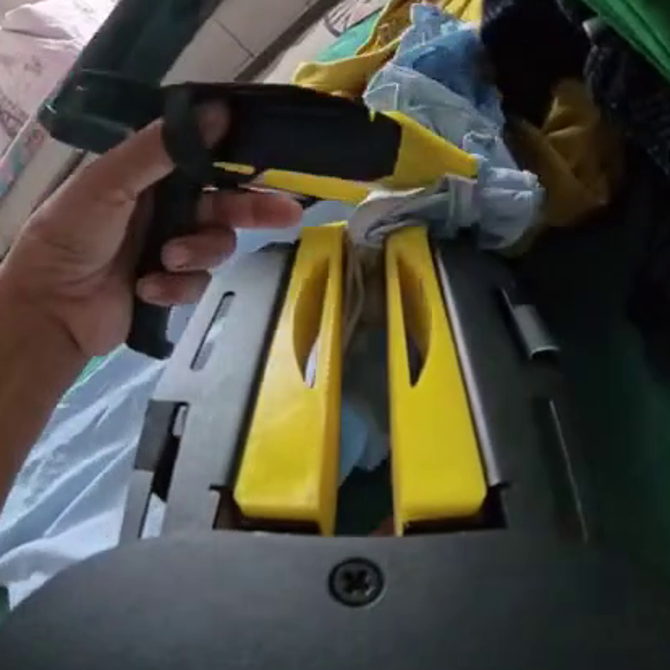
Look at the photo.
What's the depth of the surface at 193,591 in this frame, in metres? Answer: 0.051
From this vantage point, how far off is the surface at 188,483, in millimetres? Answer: 69
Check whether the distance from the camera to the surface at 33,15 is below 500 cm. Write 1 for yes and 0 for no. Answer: 1
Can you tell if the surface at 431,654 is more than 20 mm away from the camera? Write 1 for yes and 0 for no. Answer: 1
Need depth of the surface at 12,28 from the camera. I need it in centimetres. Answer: 207.7
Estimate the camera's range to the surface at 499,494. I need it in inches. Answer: 2.5
